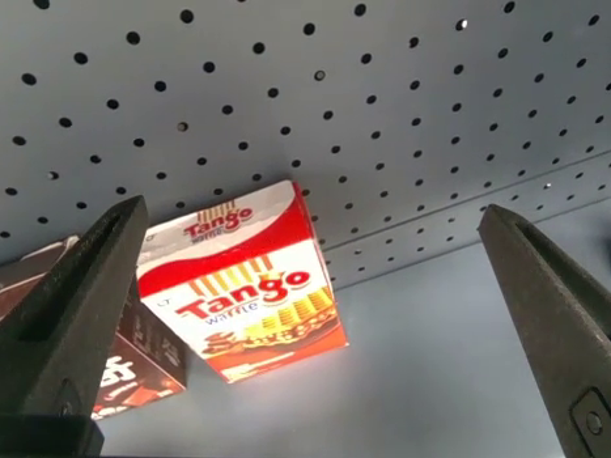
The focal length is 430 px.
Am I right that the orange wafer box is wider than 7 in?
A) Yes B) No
B
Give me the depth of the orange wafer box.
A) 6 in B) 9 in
B
